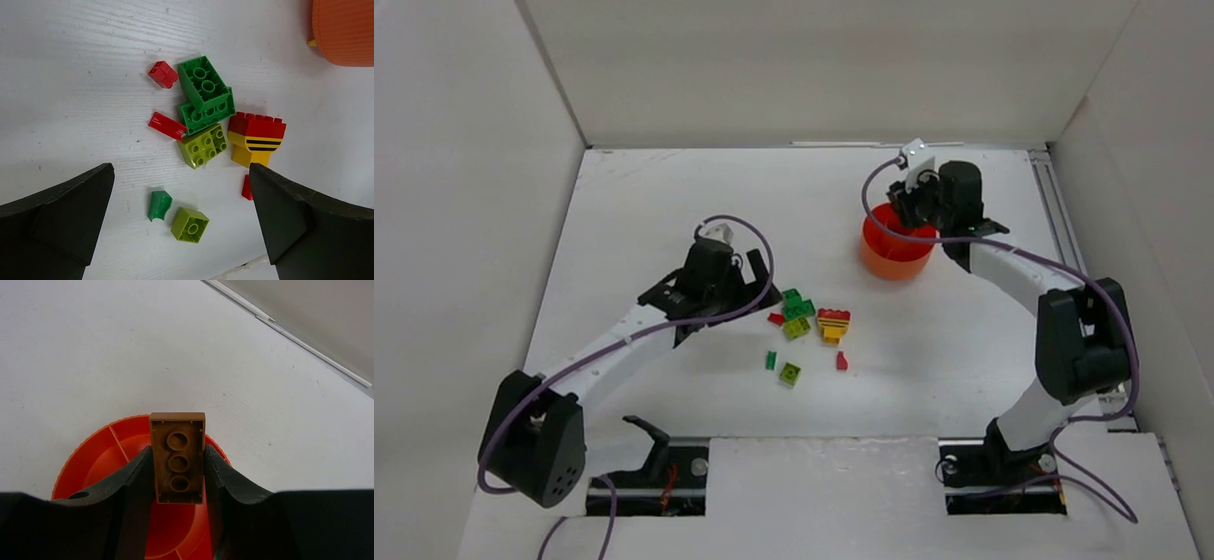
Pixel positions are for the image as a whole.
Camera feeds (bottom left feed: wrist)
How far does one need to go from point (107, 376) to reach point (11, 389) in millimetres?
112

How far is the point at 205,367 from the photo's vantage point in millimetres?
329

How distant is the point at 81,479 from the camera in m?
0.205

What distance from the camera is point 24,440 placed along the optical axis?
262 millimetres

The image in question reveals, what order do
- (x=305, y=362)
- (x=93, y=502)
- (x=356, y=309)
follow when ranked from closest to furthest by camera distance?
(x=93, y=502) < (x=356, y=309) < (x=305, y=362)

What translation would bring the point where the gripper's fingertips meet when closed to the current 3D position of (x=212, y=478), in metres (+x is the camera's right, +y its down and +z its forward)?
(0.016, 0.006, -0.048)

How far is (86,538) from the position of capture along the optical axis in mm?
56

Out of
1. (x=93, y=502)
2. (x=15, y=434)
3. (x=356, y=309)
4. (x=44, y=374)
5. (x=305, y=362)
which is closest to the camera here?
(x=93, y=502)

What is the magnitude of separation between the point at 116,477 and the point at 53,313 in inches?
12.38

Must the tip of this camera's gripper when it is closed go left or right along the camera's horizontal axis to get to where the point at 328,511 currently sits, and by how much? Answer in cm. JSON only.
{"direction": "right", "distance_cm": 2.5}

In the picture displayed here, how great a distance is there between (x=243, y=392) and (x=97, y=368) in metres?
0.201

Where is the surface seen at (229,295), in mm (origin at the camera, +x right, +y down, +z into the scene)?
(69, -207, 377)

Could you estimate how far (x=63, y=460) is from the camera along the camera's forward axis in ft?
0.867

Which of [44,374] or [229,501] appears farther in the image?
[44,374]

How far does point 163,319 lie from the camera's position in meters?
0.337

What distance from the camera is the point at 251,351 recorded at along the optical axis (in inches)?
13.79

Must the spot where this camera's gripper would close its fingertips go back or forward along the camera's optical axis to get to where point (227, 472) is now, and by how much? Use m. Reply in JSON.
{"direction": "back", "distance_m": 0.052}

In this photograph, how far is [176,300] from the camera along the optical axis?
0.350 metres

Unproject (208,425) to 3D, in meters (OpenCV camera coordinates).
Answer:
(0.027, 0.004, 0.307)

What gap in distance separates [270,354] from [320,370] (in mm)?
88

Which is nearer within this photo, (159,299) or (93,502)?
(93,502)

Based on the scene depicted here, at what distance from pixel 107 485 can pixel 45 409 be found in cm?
23.9

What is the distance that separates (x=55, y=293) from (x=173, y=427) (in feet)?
1.021

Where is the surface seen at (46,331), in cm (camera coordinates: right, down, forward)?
(-18.6, -11.9, 30.0)

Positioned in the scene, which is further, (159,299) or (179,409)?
(159,299)

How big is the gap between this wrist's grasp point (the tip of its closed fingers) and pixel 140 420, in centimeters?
6.5

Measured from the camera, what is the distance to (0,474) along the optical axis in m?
0.249
